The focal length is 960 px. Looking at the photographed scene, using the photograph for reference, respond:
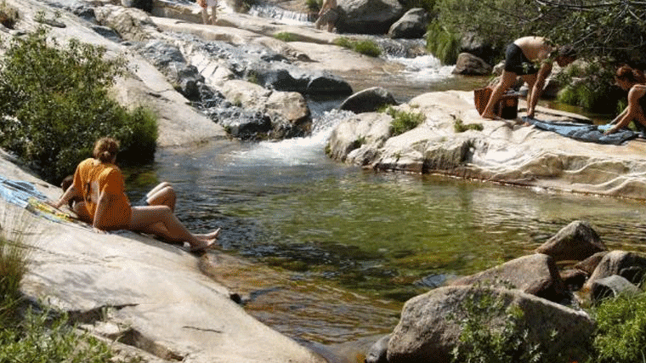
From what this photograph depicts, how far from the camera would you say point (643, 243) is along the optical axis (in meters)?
11.3

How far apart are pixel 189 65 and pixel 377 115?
21.5ft

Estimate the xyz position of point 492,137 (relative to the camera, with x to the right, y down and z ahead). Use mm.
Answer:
(2821, -735, 15930)

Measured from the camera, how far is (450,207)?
13.6 meters

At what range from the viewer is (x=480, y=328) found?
21.9ft

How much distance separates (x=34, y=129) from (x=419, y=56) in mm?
20632

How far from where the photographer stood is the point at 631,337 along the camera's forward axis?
6.65 meters

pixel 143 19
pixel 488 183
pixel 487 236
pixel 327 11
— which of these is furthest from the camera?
pixel 327 11

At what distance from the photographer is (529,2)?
27.3 ft

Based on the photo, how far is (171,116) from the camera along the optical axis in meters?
19.8

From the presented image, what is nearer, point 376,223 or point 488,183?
point 376,223

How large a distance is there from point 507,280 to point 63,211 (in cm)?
479

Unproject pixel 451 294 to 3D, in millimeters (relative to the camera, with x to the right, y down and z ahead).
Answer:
(939, 824, 6984)

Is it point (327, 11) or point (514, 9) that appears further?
point (327, 11)

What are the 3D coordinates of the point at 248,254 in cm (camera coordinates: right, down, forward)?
(-85, 84, 1096)

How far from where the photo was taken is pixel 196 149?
61.1ft

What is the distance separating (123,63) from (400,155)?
204 inches

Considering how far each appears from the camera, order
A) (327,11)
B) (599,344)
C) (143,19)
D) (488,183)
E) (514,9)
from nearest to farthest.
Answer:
(599,344) < (488,183) < (514,9) < (143,19) < (327,11)

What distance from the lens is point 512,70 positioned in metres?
15.8

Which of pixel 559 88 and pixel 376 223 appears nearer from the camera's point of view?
pixel 376 223

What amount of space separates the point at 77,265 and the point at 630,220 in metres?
7.77

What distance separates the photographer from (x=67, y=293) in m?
7.00

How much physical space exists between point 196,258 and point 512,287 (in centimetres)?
398
